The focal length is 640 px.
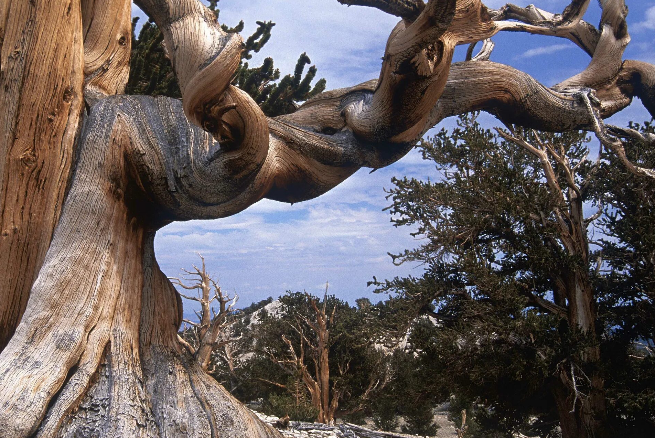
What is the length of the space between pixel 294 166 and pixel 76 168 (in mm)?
1404

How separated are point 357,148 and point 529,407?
5.98m

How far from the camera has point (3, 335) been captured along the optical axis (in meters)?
3.92

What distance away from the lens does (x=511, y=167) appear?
956 cm

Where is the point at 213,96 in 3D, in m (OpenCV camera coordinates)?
(-0.57, -0.61, 3.15)

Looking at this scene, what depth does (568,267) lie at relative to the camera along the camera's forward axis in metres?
8.61

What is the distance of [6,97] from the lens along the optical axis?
403 cm

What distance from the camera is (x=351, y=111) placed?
4.33m

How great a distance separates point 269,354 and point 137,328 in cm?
1176

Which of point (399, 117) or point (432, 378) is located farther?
point (432, 378)

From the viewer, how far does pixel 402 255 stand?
9418 millimetres

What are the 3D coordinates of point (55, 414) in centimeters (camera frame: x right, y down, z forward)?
(-132, 95, 305)

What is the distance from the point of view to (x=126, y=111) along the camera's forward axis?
3961 millimetres

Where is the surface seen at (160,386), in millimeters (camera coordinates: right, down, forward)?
(-932, 935, 3531)

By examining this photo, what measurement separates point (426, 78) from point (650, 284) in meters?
5.78

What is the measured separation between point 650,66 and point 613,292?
184 inches

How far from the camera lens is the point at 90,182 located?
12.4ft

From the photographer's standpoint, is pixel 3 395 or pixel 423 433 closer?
pixel 3 395

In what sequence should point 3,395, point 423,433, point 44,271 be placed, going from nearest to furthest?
point 3,395 < point 44,271 < point 423,433

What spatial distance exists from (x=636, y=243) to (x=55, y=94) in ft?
23.7

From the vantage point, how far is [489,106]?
4.76m

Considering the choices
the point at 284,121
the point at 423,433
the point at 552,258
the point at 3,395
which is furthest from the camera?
the point at 423,433

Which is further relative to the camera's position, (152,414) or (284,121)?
(284,121)
